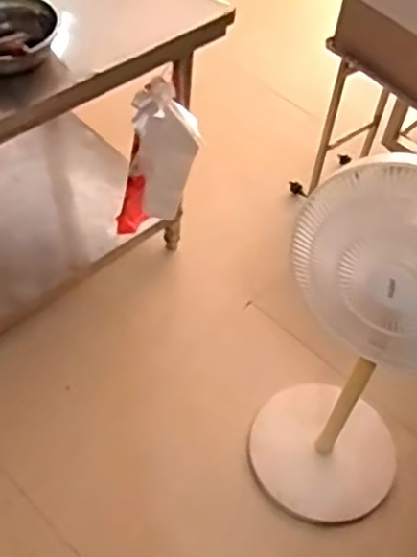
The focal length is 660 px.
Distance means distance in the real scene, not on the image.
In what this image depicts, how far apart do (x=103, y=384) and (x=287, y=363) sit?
46.5 cm

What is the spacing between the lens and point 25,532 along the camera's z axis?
127.7 cm

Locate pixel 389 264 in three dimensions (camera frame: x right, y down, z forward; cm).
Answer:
(24.8, -1.9, 90.2)

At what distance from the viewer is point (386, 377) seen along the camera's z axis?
1.58 meters

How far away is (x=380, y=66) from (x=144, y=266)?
2.527ft

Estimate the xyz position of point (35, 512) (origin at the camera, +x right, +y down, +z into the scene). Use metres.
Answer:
(-0.351, 0.477, 1.309)

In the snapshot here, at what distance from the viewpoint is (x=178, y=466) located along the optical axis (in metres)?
1.52

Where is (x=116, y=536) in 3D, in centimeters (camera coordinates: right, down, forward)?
(-19.1, 53.5, 133.2)

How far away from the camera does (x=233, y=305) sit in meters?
1.77

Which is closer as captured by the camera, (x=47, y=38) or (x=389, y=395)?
(x=47, y=38)

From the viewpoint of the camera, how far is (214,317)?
1747mm

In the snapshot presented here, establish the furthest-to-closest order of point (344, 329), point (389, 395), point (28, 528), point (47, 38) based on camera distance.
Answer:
point (389, 395) > point (28, 528) > point (47, 38) > point (344, 329)

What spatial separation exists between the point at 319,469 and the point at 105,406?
0.52 metres

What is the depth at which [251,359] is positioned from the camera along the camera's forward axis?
5.505 ft

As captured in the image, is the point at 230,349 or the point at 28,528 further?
the point at 230,349

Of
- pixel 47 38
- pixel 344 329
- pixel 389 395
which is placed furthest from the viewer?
pixel 389 395

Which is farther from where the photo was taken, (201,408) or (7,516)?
(201,408)

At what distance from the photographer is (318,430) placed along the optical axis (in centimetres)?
148.7

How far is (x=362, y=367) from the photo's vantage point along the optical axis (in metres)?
1.23

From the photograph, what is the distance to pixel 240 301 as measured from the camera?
177.9 centimetres

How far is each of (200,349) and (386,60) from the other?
0.83 meters

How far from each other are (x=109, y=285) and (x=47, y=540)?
0.67m

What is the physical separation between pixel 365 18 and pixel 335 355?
0.79 m
